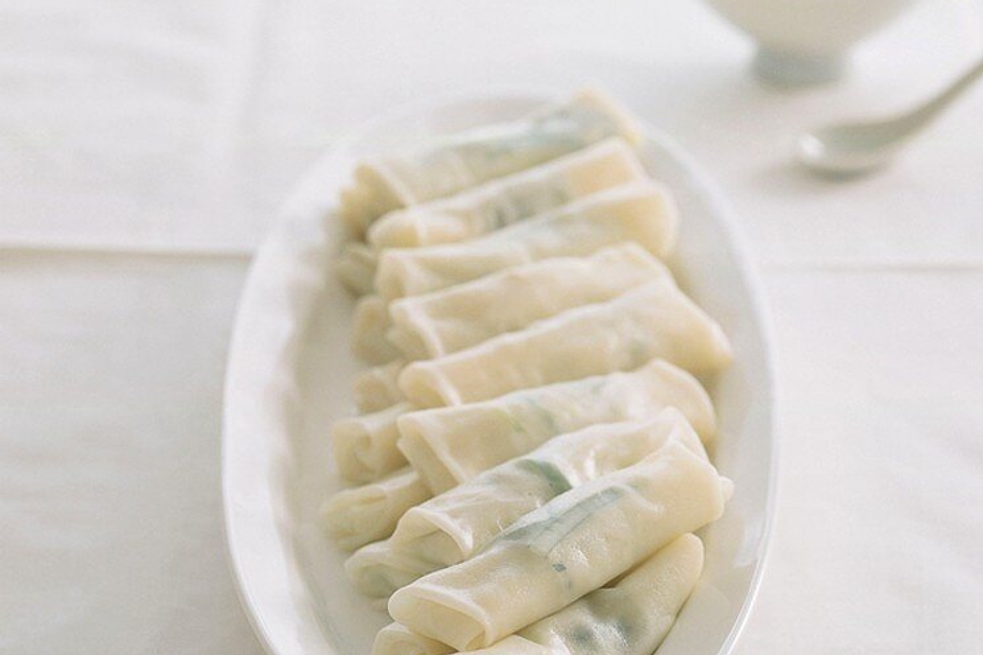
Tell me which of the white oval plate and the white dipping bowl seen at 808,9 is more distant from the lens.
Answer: That would be the white dipping bowl.
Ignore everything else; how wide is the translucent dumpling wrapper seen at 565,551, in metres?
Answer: I'd put it at 0.030 metres.
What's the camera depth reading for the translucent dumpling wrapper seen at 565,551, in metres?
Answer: That's 0.756 metres.
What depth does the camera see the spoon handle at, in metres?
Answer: Close to 1.029 metres.
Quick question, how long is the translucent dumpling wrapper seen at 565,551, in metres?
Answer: Best guess, 0.108 metres.
